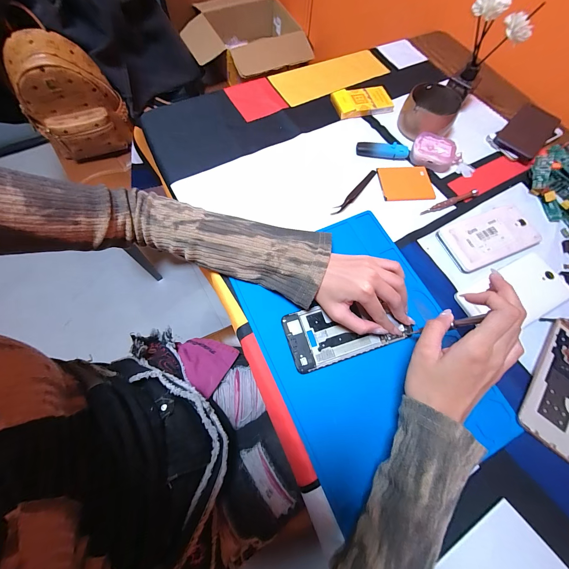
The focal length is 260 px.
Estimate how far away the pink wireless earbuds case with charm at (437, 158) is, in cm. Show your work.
Endpoints: (412, 146), (474, 170)
Physical size ≈ 10.9 cm
Size in pixels = √((474 − 412)² + (170 − 146)²) = 66 px
Depth = focal length × physical size / size in pixels = 260 × 10.9 / 66 = 42.9 cm
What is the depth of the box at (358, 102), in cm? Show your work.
Endpoints: (333, 106), (391, 98)
Physical size ≈ 10.4 cm
Size in pixels = √((391 − 333)² + (106 − 98)²) = 59 px
Depth = focal length × physical size / size in pixels = 260 × 10.4 / 59 = 45.8 cm
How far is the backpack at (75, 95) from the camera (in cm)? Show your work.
Endpoints: (16, 31), (109, 155)
Physical size ≈ 40.0 cm
Size in pixels = √((109 − 16)² + (155 − 31)²) = 155 px
Depth = focal length × physical size / size in pixels = 260 × 40.0 / 155 = 67.1 cm
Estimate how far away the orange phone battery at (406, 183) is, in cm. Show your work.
Endpoints: (380, 185), (431, 182)
Physical size ≈ 8.2 cm
Size in pixels = √((431 − 380)² + (185 − 182)²) = 51 px
Depth = focal length × physical size / size in pixels = 260 × 8.2 / 51 = 41.8 cm
